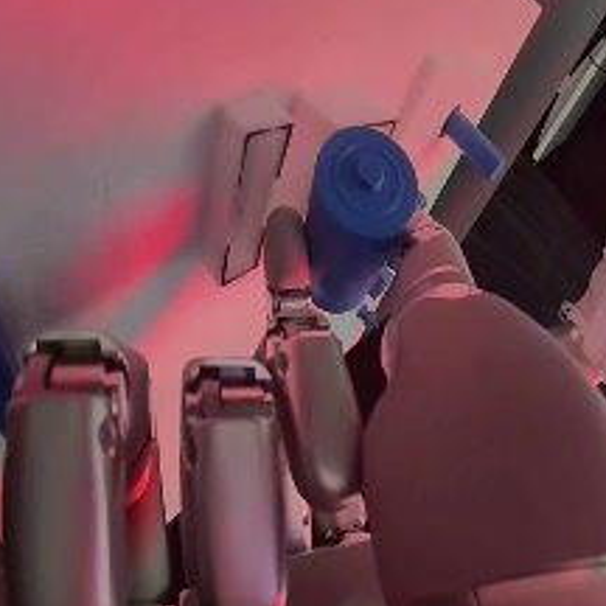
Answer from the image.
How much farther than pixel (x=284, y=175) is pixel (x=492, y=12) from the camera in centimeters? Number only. 5.3
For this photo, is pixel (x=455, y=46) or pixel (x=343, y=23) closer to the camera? pixel (x=343, y=23)
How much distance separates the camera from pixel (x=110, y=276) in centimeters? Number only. 11.2
